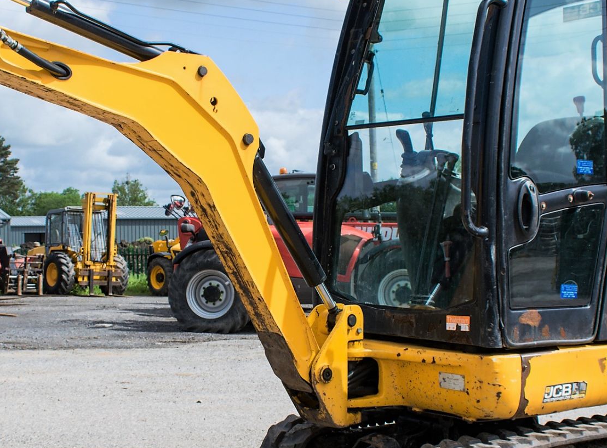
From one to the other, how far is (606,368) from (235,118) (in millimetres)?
2275

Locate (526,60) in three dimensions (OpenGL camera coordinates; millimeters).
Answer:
(1065, 782, -4464)

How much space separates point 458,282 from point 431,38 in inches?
51.0

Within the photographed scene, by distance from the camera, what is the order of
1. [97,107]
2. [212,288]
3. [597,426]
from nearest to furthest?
1. [97,107]
2. [597,426]
3. [212,288]

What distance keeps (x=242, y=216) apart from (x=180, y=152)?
17.5 inches

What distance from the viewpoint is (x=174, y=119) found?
4.21 metres

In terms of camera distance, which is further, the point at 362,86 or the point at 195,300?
the point at 195,300

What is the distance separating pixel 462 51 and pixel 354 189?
0.95 meters

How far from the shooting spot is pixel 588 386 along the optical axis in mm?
4668

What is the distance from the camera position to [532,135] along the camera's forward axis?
4.48 m

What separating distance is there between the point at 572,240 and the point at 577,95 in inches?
28.6

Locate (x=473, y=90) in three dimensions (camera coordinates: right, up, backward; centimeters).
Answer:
(78, 62, -429)

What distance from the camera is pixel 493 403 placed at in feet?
13.9

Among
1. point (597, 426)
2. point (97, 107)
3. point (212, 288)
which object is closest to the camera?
point (97, 107)

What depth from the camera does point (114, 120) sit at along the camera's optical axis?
4.06 metres

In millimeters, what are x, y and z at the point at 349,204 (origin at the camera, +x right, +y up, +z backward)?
(250, 108, -5054)

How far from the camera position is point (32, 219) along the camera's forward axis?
2754 inches

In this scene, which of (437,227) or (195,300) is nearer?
(437,227)

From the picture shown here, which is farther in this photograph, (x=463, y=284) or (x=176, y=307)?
(x=176, y=307)

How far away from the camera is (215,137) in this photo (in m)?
4.33

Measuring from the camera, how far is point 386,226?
4824 millimetres

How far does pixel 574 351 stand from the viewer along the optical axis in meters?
4.59

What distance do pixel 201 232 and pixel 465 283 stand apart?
1179 centimetres
